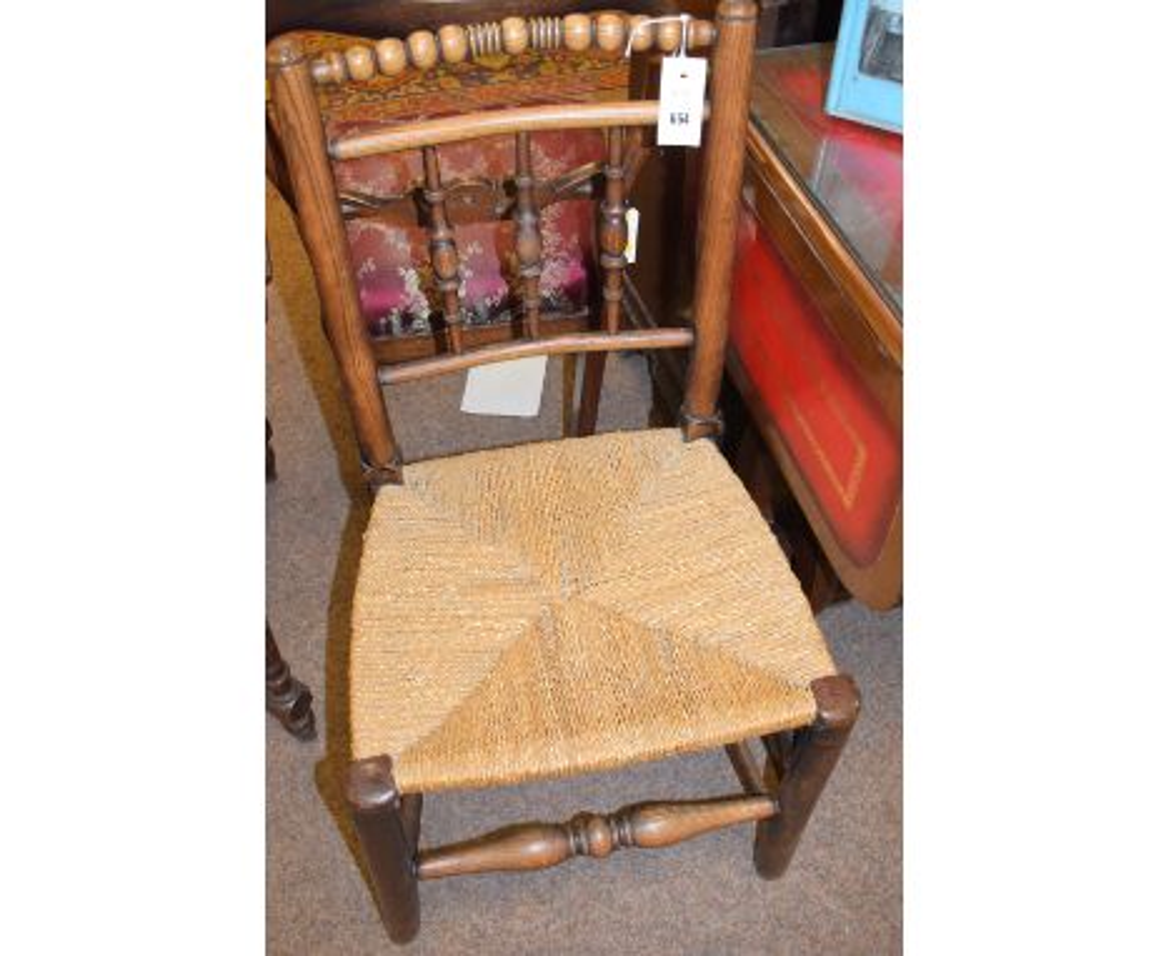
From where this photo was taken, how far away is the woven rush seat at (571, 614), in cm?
The woven rush seat at (571, 614) sits about 142.1 centimetres away.
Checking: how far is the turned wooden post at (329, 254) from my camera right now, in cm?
Roughly 135.0 centimetres from the viewpoint.
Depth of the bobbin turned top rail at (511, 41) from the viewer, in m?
That's 1.286 metres.
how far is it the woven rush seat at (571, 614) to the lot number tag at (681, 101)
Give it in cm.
Close to 52.2 centimetres.
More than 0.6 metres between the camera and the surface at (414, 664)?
yes
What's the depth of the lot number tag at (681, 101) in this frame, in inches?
Roughly 52.3 inches.
